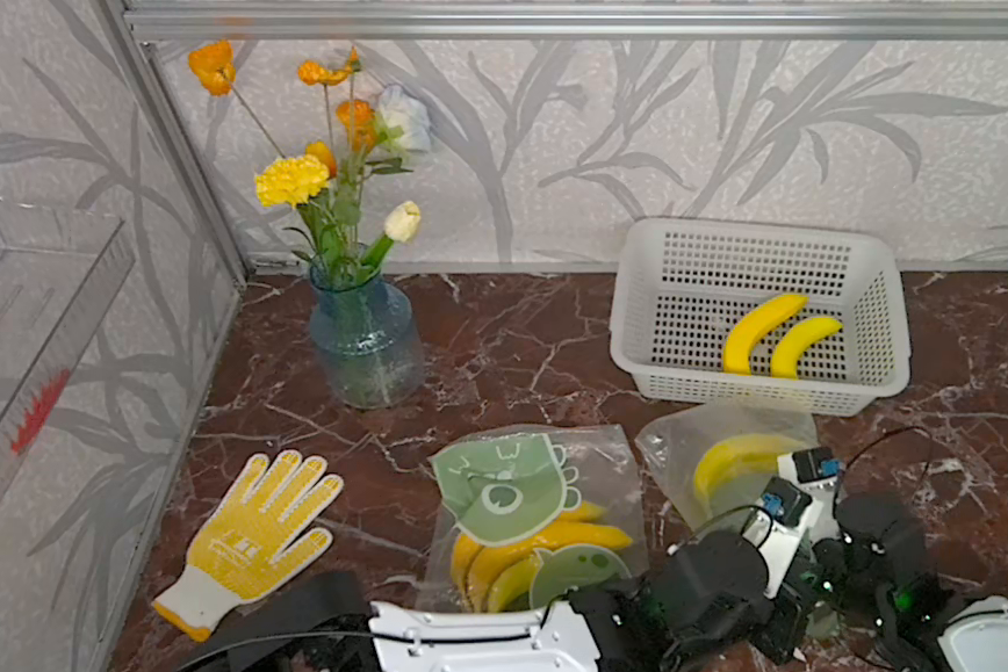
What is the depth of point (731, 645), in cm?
68.1
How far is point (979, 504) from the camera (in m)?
0.994
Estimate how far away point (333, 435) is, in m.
1.056
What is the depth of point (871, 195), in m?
1.185
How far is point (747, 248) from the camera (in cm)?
115.0
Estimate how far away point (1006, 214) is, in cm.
121.0
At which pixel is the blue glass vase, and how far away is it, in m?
(365, 340), 1.002 m
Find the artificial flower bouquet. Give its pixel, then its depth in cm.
(324, 185), 88.1 cm
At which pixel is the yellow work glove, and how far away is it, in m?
(263, 534), 0.958 m
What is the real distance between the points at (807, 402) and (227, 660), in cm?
72.6
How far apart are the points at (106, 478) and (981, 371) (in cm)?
107.7
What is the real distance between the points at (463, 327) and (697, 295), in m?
0.325
